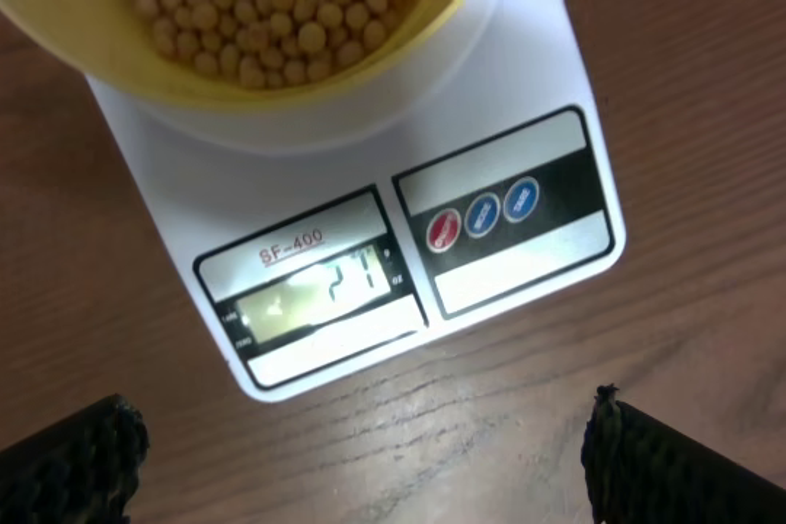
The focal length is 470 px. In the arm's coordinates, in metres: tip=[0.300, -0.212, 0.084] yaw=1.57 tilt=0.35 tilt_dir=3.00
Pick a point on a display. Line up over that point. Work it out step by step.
Display: at (336, 286)
Where the gripper would land: (354, 333)
Gap right in the image ≈ -0.006 m
Gap up in the image ≈ 0.017 m
Image right, in the arm's axes = (cos(yaw), sin(yaw)) = (cos(1.57), sin(1.57)) = (0.001, 1.000)
Image up, in the arm's axes = (-sin(yaw), cos(yaw)) = (-1.000, 0.001)
Move = gap right · image right + gap up · image up = -0.006 · (0.001, 1.000) + 0.017 · (-1.000, 0.001) = (-0.017, -0.006) m
New position = tip + move = (0.300, -0.212) + (-0.017, -0.006) = (0.283, -0.218) m
Distance to move = √((-0.017)² + (-0.006)²) = 0.018 m
Lined up to begin with (within 0.02 m)? 0.018 < 0.02, so yes
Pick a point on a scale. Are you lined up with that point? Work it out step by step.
Scale: at (419, 208)
Where the gripper would land: (354, 333)
Gap right in the image ≈ 0.022 m
Gap up in the image ≈ 0.044 m
Image right, in the arm's axes = (cos(yaw), sin(yaw)) = (cos(1.57), sin(1.57)) = (0.001, 1.000)
Image up, in the arm's axes = (-sin(yaw), cos(yaw)) = (-1.000, 0.001)
Move = gap right · image right + gap up · image up = 0.022 · (0.001, 1.000) + 0.044 · (-1.000, 0.001) = (-0.044, 0.022) m
New position = tip + move = (0.300, -0.212) + (-0.044, 0.022) = (0.256, -0.190) m
Distance to move = √((-0.044)² + 0.022²) = 0.049 m
Lined up (within 0.02 m)? 0.049 ≥ 0.02, so no
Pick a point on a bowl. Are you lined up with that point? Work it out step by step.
Bowl: at (93, 31)
Where the gripper would land: (354, 333)
Gap right in the image ≈ -0.059 m
Gap up in the image ≈ 0.083 m
Image right, in the arm's axes = (cos(yaw), sin(yaw)) = (cos(1.57), sin(1.57)) = (0.001, 1.000)
Image up, in the arm's axes = (-sin(yaw), cos(yaw)) = (-1.000, 0.001)
Move = gap right · image right + gap up · image up = -0.059 · (0.001, 1.000) + 0.083 · (-1.000, 0.001) = (-0.083, -0.059) m
New position = tip + move = (0.300, -0.212) + (-0.083, -0.059) = (0.217, -0.271) m
Distance to move = √((-0.083)² + (-0.059)²) = 0.102 m
Lined up (within 0.02 m)? 0.102 ≥ 0.02, so no
